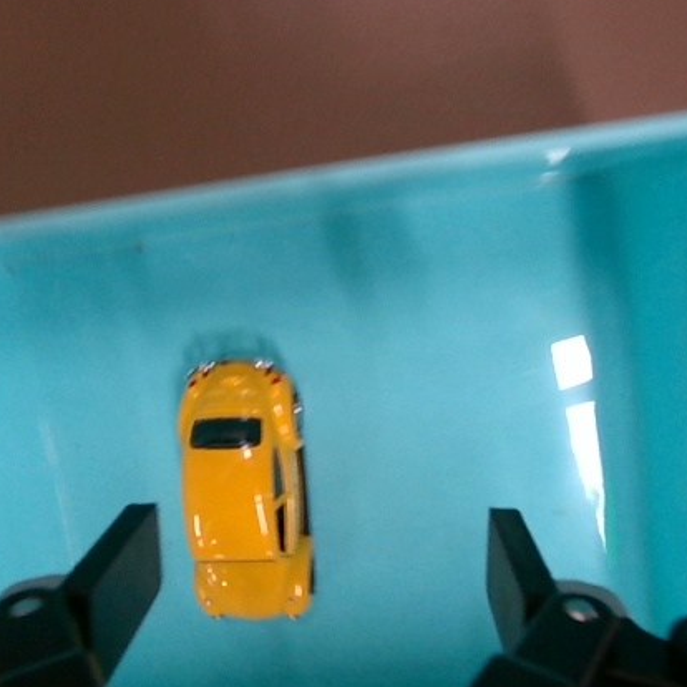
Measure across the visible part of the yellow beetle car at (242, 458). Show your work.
True size ≈ 10.0 cm
Opposite edges: (234, 361), (255, 617)
Size in the image = √((255 - 234)² + (617 - 361)²) = 257 px
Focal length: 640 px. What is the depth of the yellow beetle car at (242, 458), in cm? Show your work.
Distance = focal length · true size / size in the image = 640 · 10.0 / 257 = 24.9 cm
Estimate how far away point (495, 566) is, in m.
0.140
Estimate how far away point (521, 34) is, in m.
0.236
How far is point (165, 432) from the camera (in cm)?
26.6
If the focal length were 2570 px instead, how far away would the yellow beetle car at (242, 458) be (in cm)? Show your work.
Distance = focal length · true size / size in the image = 2570 · 10.0 / 257 = 100.0 cm
